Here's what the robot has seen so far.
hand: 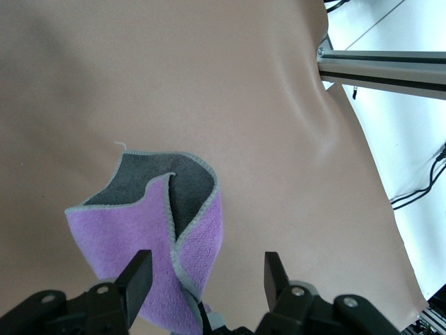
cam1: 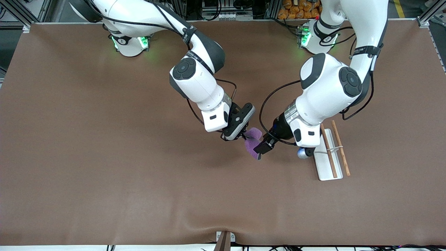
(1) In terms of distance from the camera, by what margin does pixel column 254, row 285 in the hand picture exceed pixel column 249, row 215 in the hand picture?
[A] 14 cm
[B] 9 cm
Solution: B
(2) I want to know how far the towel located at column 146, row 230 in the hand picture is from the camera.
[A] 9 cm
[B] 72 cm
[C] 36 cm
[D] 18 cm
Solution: D
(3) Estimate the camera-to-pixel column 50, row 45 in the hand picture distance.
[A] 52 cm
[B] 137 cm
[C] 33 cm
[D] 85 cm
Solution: C
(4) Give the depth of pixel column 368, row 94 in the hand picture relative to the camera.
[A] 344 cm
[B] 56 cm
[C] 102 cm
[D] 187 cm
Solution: B
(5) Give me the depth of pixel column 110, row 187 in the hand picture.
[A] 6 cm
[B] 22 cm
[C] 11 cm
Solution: B
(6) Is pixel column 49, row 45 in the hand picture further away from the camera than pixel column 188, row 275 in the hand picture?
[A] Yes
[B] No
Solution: A
